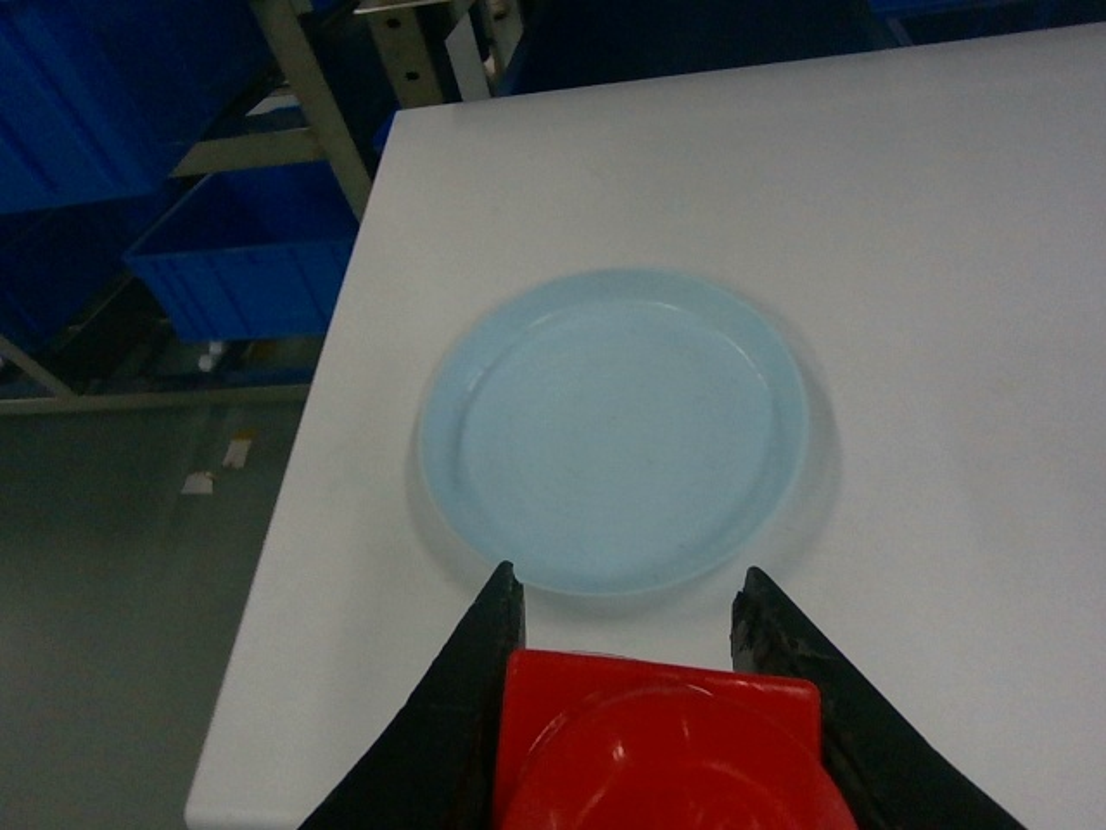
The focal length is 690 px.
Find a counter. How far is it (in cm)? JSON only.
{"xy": [968, 227], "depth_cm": 38.2}
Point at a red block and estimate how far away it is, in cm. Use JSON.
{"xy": [667, 746], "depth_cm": 6.2}
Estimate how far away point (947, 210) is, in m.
0.391
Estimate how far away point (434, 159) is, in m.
0.502
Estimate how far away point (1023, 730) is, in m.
0.240
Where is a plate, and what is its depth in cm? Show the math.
Location: (614, 424)
Edges: (420, 433), (806, 433)
Size in pixels = 806 − 420 = 386 px
True size ≈ 18.3 cm
Distance from the camera = focal length × true size ÷ size in pixels = 690 × 18.3 ÷ 386 = 32.7 cm
